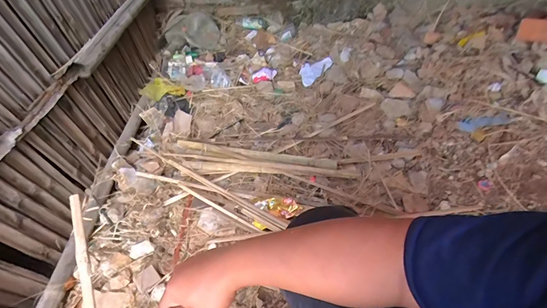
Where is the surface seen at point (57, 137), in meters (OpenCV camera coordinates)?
(-0.609, -0.045, 0.871)

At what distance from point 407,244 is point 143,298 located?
2.318 feet

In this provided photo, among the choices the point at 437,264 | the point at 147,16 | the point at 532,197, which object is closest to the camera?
the point at 437,264

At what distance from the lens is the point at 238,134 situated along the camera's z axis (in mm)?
1146

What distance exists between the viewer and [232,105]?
48.56 inches

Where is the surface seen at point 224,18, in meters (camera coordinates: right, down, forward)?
(-0.250, -0.691, 1.582)

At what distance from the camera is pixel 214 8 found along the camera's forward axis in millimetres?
1580

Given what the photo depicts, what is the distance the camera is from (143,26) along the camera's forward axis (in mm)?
1380

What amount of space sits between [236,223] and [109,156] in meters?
0.525

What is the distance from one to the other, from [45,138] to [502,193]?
129.3 cm

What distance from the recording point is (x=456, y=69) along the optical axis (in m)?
1.187

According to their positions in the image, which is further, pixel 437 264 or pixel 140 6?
pixel 140 6

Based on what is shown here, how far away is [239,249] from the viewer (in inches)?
15.49

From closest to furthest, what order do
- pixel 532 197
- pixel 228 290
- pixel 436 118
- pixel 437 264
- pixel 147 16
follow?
1. pixel 437 264
2. pixel 228 290
3. pixel 532 197
4. pixel 436 118
5. pixel 147 16

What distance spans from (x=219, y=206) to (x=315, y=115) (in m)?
0.495

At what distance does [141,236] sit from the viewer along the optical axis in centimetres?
87.7

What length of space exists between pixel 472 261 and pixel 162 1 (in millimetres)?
1745

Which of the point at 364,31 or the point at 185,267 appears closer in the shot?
the point at 185,267

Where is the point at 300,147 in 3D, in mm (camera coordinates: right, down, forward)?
(93, -22, 1051)

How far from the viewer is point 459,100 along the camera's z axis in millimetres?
1139

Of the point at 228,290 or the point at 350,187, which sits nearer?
the point at 228,290

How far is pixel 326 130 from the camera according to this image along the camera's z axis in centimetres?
106.9

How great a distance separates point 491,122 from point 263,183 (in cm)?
81.8
